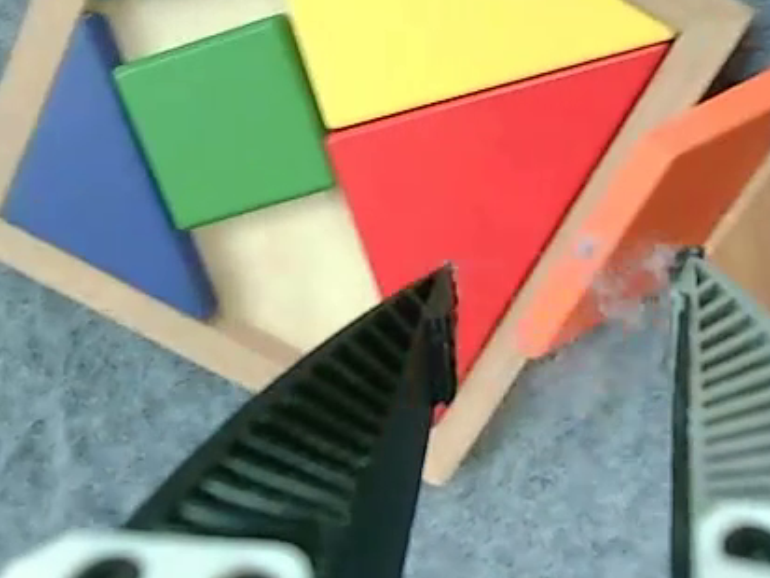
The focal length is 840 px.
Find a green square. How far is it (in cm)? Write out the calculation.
Location: (226, 118)
Edge pixels: (198, 41), (253, 210)
Apparent size = √((253 − 198)² + (210 − 41)²) = 178 px
Physical size ≈ 3.4 cm
Distance from the camera = focal length × physical size / apparent size = 840 × 3.4 / 178 = 16.0 cm
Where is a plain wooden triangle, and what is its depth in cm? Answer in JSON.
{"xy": [765, 254], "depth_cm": 16.6}
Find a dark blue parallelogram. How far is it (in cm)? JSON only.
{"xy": [96, 179], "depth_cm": 17.1}
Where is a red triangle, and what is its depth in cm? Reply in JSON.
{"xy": [487, 172], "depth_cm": 16.5}
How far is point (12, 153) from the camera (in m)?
0.17
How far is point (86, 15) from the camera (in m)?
0.16
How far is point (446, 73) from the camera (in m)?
0.16
